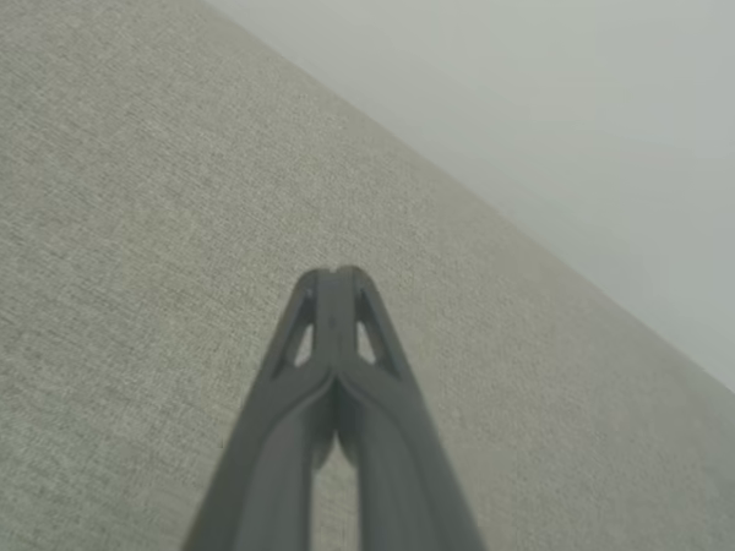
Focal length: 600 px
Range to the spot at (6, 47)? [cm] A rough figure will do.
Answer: Approx. 25cm.
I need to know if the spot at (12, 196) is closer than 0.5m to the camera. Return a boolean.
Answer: True
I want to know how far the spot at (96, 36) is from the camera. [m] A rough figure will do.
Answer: Approx. 0.29m.
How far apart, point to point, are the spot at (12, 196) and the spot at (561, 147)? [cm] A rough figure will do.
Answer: Approx. 59cm.
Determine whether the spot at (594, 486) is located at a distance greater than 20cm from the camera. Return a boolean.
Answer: True
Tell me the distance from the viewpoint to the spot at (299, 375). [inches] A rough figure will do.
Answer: Approx. 3in.
